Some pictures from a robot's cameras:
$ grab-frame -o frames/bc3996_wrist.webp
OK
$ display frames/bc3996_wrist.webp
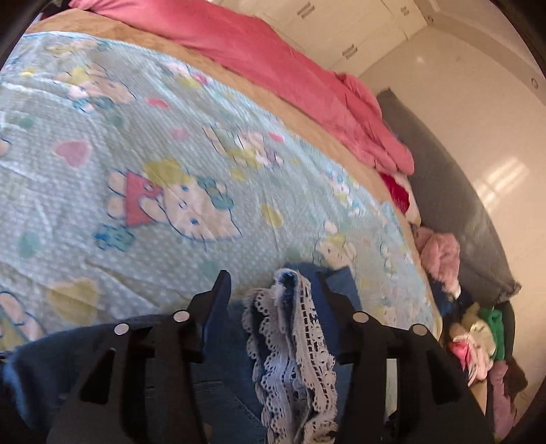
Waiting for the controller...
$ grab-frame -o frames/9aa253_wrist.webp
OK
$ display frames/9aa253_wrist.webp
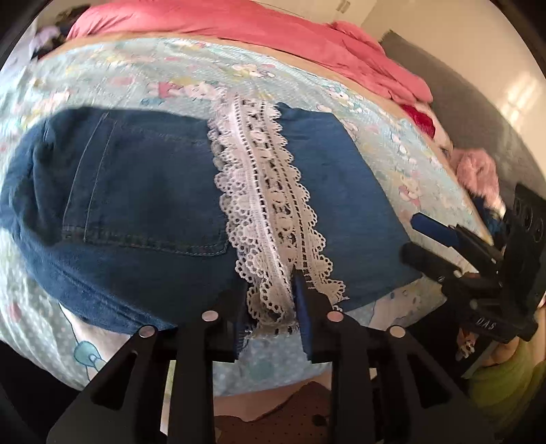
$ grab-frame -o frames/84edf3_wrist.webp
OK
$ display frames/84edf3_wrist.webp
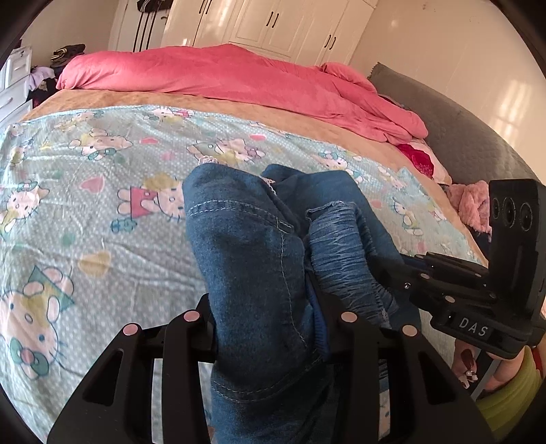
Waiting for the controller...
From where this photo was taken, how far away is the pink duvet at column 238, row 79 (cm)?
52.8 centimeters

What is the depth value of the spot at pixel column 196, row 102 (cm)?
45.7 centimeters

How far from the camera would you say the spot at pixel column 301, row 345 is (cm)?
8.1 centimeters

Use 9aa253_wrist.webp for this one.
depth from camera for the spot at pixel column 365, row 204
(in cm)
19.7 centimeters

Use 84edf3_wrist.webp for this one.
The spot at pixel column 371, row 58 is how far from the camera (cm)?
175.8 centimeters

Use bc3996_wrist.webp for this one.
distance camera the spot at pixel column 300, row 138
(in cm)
45.4 centimeters

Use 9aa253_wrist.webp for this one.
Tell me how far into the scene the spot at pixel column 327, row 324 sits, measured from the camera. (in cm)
7.2 centimeters

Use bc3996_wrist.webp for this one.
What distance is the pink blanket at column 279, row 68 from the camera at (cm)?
49.4 centimeters

